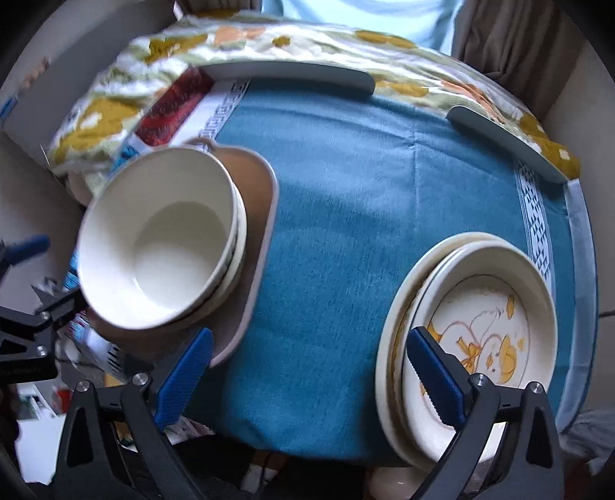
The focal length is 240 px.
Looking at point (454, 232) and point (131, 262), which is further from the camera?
point (454, 232)

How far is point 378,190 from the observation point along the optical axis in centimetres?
19.7

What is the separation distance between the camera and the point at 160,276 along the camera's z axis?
0.433ft

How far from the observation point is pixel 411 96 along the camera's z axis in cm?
23.6

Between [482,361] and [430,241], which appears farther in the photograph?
[430,241]

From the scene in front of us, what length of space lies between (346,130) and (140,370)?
0.991ft

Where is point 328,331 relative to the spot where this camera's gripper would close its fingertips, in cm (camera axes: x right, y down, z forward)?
(1.3, 1.3, 3.2)

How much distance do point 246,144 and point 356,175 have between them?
0.115m

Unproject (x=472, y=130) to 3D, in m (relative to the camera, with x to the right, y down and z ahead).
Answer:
(0.224, -0.179, 0.225)

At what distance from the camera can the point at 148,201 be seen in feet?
0.441

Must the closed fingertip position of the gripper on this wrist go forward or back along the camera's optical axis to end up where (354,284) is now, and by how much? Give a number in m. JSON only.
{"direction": "forward", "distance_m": 0.043}

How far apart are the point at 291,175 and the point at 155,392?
7.50 inches

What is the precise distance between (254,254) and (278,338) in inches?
2.72

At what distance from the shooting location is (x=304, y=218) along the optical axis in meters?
0.188

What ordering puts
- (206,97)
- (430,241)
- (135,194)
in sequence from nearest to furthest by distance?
(135,194), (430,241), (206,97)

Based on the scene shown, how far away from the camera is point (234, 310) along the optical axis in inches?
4.51

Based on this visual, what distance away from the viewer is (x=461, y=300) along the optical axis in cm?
14.9

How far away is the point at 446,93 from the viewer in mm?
236

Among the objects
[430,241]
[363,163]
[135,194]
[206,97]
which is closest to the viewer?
[135,194]

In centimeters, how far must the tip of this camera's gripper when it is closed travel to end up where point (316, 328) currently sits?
3.5

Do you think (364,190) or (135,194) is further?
(364,190)

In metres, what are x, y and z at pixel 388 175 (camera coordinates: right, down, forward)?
(0.076, -0.081, 0.202)

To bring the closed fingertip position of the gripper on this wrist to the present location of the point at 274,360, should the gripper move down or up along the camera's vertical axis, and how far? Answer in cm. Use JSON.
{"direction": "down", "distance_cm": 3.3}

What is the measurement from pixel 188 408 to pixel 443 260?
0.718ft

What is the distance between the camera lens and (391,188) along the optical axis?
0.198m

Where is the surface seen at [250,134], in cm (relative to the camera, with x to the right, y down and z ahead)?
(-6.1, -13.5, 21.8)

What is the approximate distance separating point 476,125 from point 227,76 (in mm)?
359
